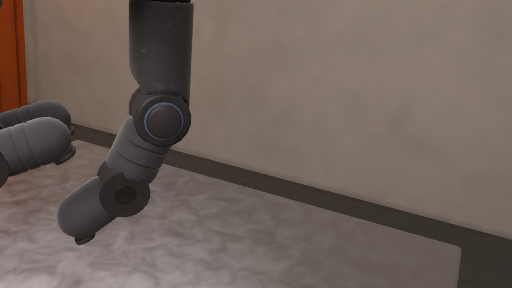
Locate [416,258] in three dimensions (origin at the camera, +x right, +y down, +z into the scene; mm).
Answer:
(358, 255, 1088)

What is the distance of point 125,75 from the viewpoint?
410.5cm

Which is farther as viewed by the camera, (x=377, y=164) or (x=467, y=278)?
(x=377, y=164)

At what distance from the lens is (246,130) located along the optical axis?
12.284 feet

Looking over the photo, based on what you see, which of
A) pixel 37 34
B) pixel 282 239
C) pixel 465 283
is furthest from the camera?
pixel 37 34

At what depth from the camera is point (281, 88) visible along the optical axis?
3536 mm

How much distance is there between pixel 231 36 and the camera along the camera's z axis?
11.816 feet

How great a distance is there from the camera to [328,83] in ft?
11.084

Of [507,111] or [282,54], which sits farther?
[282,54]

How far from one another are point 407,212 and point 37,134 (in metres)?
3.388

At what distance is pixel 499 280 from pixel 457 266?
6.083 ft

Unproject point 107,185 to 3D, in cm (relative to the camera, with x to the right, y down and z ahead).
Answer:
(-7.1, 2.0, 23.2)

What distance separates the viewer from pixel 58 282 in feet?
2.889

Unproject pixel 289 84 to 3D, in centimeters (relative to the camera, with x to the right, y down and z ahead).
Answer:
(24.0, -42.7, 350.2)

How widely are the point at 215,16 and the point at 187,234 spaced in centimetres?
278.0

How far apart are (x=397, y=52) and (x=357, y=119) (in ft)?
1.702

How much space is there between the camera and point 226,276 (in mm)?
950

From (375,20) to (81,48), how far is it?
8.306ft

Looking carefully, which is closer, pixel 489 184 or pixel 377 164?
pixel 489 184

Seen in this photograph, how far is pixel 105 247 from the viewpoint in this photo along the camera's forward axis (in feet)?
3.298

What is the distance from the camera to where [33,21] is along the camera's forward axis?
439.2 cm

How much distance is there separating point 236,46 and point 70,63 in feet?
5.473

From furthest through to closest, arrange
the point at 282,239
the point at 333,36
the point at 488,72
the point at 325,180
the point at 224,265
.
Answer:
the point at 325,180 > the point at 333,36 > the point at 488,72 > the point at 282,239 > the point at 224,265
